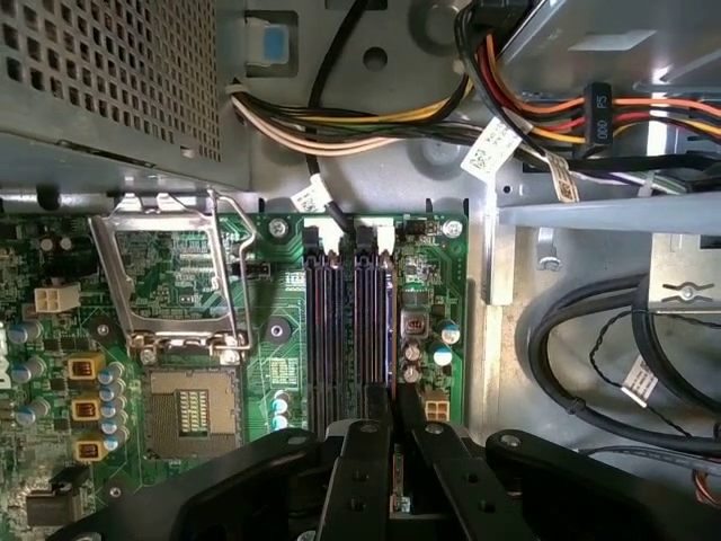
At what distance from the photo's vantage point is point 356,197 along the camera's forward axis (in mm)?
191

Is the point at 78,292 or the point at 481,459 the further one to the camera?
the point at 78,292

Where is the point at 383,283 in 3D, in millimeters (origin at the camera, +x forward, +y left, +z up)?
(178, -9, -3)

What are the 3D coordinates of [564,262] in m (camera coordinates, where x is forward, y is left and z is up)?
(0.199, -0.091, 0.006)

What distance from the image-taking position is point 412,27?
18.4 cm

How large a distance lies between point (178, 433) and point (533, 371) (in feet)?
0.528

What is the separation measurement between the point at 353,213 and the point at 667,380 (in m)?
0.142

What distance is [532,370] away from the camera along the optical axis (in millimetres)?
203

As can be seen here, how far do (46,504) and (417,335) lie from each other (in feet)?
0.597

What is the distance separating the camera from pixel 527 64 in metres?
0.140

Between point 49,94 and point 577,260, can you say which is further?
point 577,260

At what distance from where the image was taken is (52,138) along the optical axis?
0.220 ft

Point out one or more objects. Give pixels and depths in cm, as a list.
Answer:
- motherboard [270,328]: 18.9 cm

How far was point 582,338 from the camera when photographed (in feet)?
0.677

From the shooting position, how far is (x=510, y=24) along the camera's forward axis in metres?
0.124

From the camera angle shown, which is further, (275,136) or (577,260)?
(577,260)

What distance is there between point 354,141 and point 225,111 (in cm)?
5.1

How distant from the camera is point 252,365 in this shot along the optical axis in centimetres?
19.2
